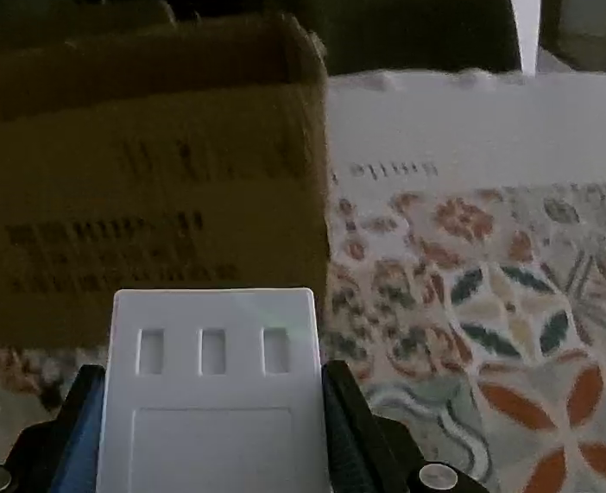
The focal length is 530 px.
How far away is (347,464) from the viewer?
9.1 cm

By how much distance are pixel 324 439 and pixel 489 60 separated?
2.724 feet

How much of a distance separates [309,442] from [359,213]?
31.5 cm

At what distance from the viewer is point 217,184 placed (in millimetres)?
238

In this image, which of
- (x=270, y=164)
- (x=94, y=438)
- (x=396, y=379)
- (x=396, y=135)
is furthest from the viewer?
(x=396, y=135)

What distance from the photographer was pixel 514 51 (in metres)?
0.79

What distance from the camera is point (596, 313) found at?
311mm

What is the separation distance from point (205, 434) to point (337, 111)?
50.6 centimetres

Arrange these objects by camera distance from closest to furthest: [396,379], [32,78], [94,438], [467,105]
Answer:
[94,438]
[396,379]
[32,78]
[467,105]

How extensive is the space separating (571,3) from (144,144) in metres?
3.65

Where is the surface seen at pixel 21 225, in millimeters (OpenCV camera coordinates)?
(-139, -10, 238)

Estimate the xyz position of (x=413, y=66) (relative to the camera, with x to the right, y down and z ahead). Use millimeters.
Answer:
(185, -285, 809)

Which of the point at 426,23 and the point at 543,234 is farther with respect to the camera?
the point at 426,23

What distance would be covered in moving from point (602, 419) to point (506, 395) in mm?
60

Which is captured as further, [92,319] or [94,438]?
[92,319]

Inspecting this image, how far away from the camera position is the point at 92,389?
0.320 ft

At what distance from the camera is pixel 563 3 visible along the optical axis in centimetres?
304.7

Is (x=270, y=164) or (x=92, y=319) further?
(x=92, y=319)

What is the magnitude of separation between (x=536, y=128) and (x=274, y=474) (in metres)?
0.53

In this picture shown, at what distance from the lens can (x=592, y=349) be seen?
0.944ft

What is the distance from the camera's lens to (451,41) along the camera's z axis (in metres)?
0.80

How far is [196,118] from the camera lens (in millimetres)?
218

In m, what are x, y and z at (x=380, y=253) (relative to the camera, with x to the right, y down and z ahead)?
(0.054, 0.005, 0.368)
